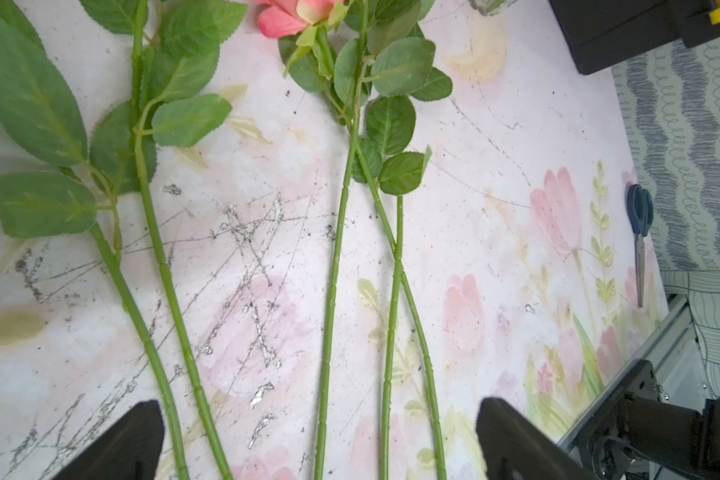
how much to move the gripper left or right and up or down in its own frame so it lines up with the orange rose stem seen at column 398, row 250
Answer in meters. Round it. Right 0.06 m, down 0.05 m.
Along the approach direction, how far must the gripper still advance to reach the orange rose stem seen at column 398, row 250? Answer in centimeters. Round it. Roughly 17 cm.
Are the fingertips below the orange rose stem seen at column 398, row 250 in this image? Yes.
